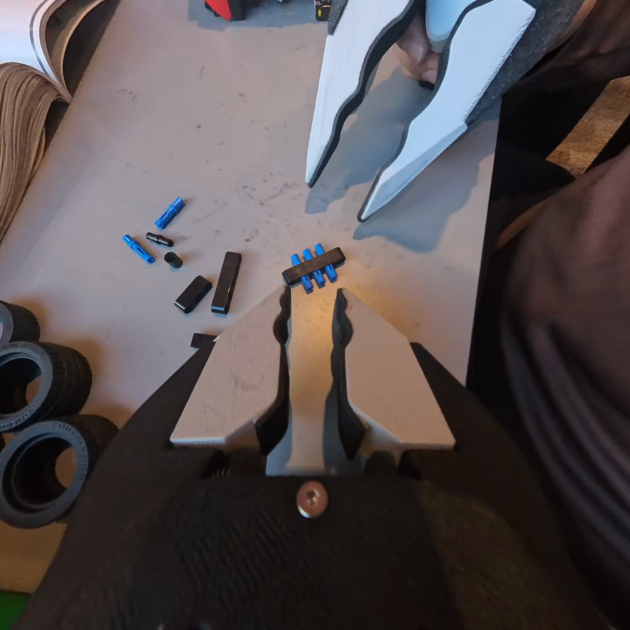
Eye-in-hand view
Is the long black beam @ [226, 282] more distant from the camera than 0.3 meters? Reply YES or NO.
NO

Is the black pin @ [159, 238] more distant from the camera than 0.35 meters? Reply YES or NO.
NO

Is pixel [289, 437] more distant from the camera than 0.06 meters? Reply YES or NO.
YES

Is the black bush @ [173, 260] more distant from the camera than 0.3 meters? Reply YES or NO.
NO

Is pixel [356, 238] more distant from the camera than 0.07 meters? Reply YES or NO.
YES

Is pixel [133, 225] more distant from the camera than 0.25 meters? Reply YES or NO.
NO

